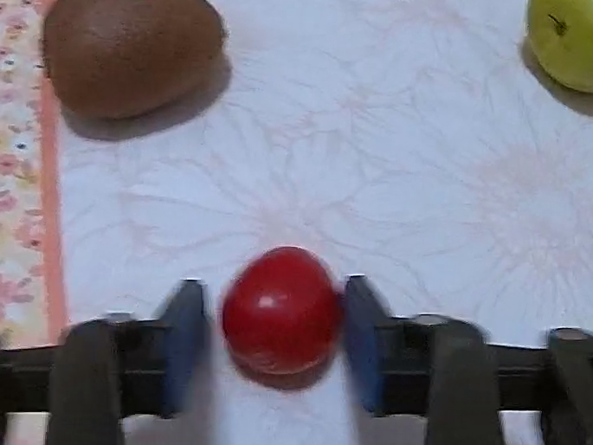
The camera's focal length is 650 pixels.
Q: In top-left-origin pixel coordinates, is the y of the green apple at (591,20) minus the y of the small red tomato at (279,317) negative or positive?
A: negative
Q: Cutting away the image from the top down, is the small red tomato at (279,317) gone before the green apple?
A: no
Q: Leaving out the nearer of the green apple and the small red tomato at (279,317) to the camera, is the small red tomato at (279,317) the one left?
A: no
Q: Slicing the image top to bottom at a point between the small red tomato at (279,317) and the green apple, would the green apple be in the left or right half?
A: right
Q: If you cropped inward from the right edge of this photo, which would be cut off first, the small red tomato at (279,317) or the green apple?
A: the green apple
